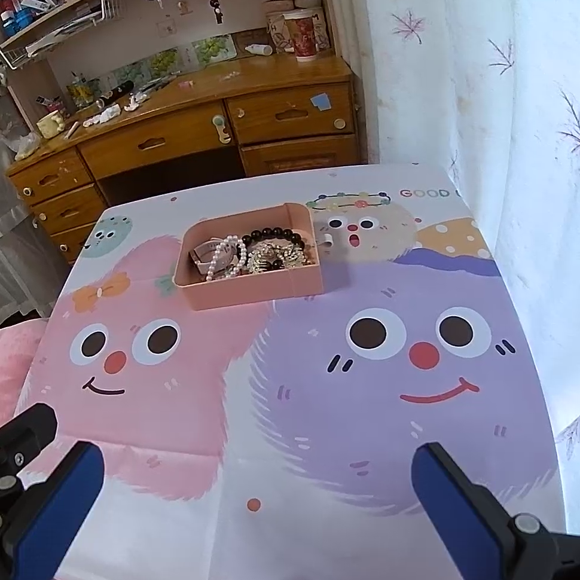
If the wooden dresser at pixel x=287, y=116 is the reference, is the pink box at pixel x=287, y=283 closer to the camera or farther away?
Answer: closer
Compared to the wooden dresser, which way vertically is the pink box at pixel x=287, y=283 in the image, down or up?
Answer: down
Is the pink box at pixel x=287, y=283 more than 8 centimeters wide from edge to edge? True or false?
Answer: true
